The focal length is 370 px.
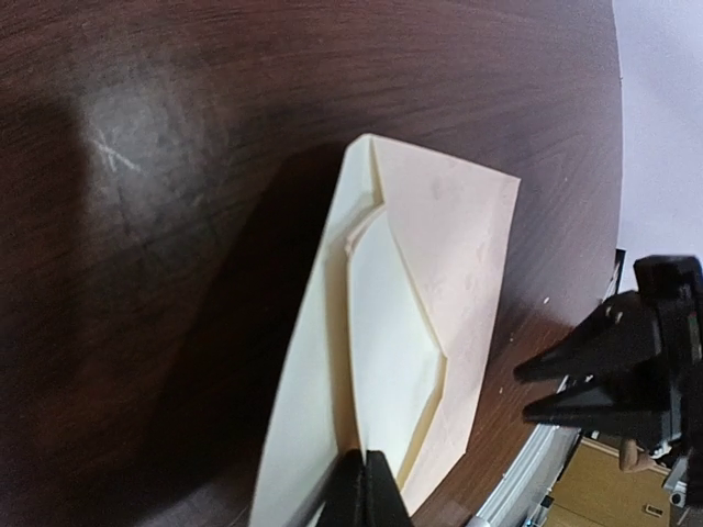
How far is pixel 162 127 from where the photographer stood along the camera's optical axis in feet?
0.199

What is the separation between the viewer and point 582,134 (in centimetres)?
24.8

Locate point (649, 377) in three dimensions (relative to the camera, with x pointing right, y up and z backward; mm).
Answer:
(151, -53, -147)

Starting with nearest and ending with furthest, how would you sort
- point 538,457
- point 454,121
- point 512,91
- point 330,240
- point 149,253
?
point 149,253 < point 330,240 < point 454,121 < point 512,91 < point 538,457

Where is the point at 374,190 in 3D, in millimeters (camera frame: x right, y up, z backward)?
(4, 23, -100)

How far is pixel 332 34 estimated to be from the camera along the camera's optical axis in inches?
3.18

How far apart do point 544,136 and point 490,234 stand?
8.4 cm

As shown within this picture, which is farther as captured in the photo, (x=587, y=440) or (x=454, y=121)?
(x=587, y=440)

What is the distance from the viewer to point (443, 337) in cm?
14.9

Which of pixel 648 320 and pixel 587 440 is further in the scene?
pixel 587 440

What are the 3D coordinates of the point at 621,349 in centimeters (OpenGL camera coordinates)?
(11.8, -3.4, -13.7)

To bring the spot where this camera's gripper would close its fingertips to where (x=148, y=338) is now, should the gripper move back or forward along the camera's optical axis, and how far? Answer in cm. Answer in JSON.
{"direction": "back", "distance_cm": 2.5}

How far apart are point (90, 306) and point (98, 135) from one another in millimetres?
32

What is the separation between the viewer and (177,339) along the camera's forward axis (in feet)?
0.238

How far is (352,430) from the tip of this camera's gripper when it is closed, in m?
0.011

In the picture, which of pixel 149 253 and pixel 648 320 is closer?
pixel 149 253

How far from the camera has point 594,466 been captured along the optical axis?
6.978 ft

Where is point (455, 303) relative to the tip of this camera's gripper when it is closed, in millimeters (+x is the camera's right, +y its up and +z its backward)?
(38, 41, -57)

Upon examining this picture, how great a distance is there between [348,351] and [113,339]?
0.196ft

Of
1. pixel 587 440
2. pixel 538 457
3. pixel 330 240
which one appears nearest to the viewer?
pixel 330 240

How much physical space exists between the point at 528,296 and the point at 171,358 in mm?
205

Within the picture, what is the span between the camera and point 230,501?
0.296 ft

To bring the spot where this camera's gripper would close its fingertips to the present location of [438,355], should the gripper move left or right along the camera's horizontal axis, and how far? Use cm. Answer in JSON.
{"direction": "right", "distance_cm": 3.1}

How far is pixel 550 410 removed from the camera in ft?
0.549

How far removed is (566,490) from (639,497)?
1.936 ft

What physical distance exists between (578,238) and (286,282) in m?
0.287

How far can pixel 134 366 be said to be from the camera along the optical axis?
6.6 centimetres
